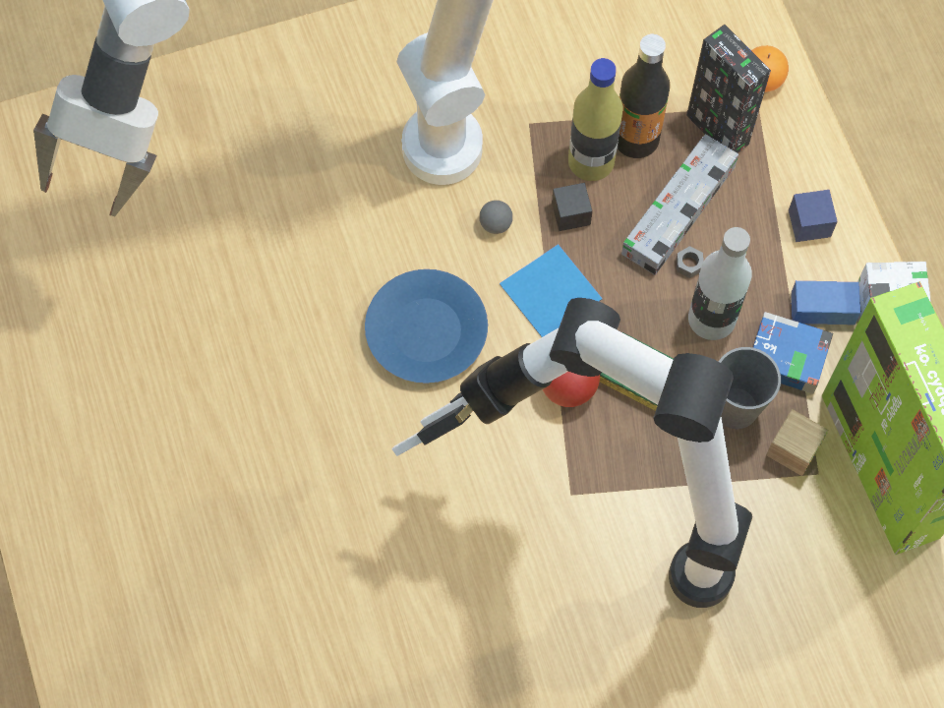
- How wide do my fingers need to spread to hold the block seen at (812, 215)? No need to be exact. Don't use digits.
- Six centimetres
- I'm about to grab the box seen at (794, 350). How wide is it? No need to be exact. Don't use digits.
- Nine centimetres
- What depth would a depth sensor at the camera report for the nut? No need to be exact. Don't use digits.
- Two hundred thirty-eight centimetres
